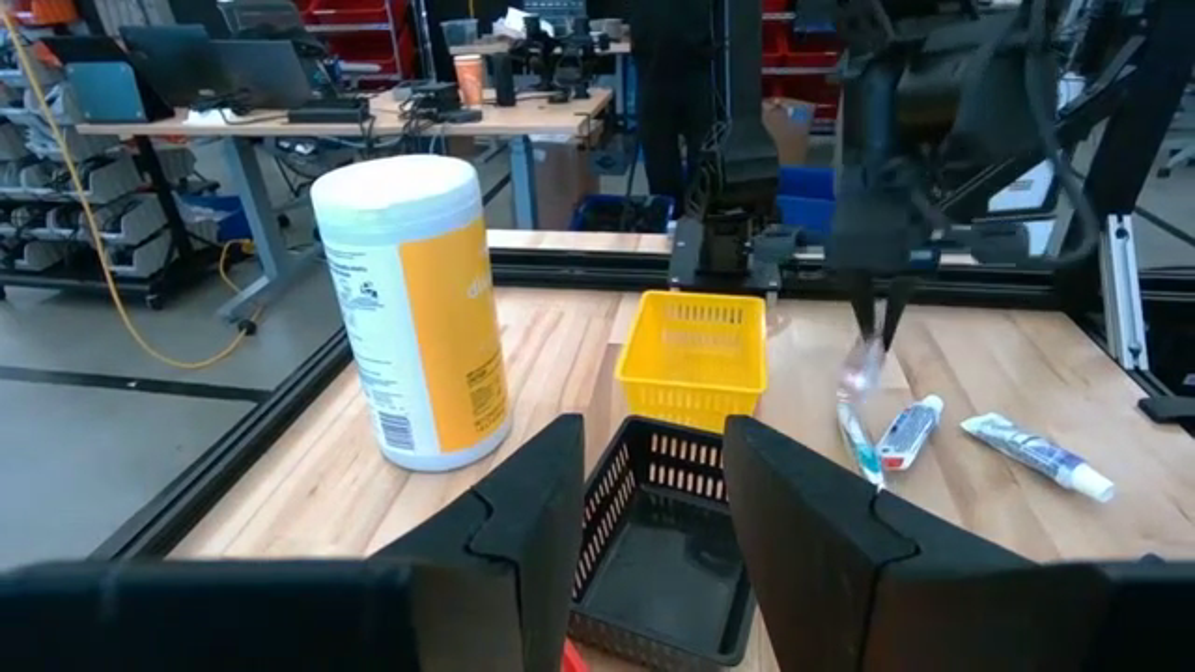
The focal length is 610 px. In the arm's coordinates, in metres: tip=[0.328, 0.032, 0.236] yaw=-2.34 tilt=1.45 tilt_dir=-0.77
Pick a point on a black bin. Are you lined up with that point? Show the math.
Black bin: pixel (661, 588)
Going straight down, the gripper lands: below the image
Offset right in the image ≈ 0.020 m
Offset up in the image ≈ 0.167 m
Image right, in the arm's axes = (cos(yaw), sin(yaw)) = (cos(-2.34), sin(-2.34)) = (-0.696, -0.718)
Image up, in the arm's axes = (-sin(yaw), cos(yaw)) = (0.718, -0.696)
Move = offset right × image right + offset up × image up = 0.020 × (-0.696, -0.718) + 0.167 × (0.718, -0.696) = (0.106, -0.131) m
New position = tip + move = (0.328, 0.032) + (0.106, -0.131) = (0.434, -0.099) m
Length of the move = √(0.106² + (-0.131)²) = 0.169 m
Lined up (within 0.02 m)? 0.169 ≥ 0.02, so no
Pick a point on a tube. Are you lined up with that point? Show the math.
Tube: pixel (1031, 448)
Going straight down, the gripper lands: below the image
Offset right in the image ≈ 0.295 m
Offset up in the image ≈ 0.262 m
Image right, in the arm's axes = (cos(yaw), sin(yaw)) = (cos(-2.34), sin(-2.34)) = (-0.696, -0.718)
Image up, in the arm's axes = (-sin(yaw), cos(yaw)) = (0.718, -0.696)
Move = offset right × image right + offset up × image up = 0.295 × (-0.696, -0.718) + 0.262 × (0.718, -0.696) = (-0.017, -0.394) m
New position = tip + move = (0.328, 0.032) + (-0.017, -0.394) = (0.311, -0.362) m
Length of the move = √((-0.017)² + (-0.394)²) = 0.394 m
Lined up (within 0.02 m)? 0.394 ≥ 0.02, so no
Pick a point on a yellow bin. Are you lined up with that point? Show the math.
Yellow bin: pixel (674, 392)
Going straight down, the gripper lands: below the image
Offset right in the image ≈ 0.040 m
Offset up in the image ≈ 0.302 m
Image right, in the arm's axes = (cos(yaw), sin(yaw)) = (cos(-2.34), sin(-2.34)) = (-0.696, -0.718)
Image up, in the arm's axes = (-sin(yaw), cos(yaw)) = (0.718, -0.696)
Move = offset right × image right + offset up × image up = 0.040 × (-0.696, -0.718) + 0.302 × (0.718, -0.696) = (0.189, -0.239) m
New position = tip + move = (0.328, 0.032) + (0.189, -0.239) = (0.517, -0.207) m
Length of the move = √(0.189² + (-0.239)²) = 0.305 m
Lined up (within 0.02 m)? 0.305 ≥ 0.02, so no
